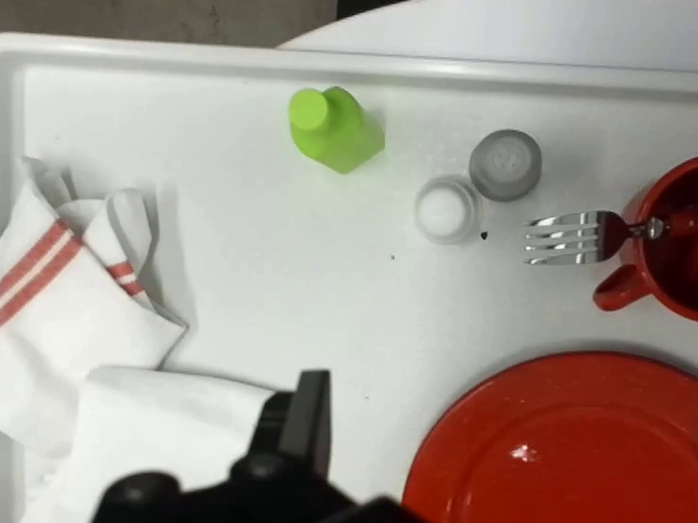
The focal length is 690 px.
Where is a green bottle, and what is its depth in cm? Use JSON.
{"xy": [336, 131], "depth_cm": 36.9}
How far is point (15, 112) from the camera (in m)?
0.498
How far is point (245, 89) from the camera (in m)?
0.469
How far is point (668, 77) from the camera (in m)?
0.417
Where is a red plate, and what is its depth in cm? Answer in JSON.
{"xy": [561, 464], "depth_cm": 46.6}
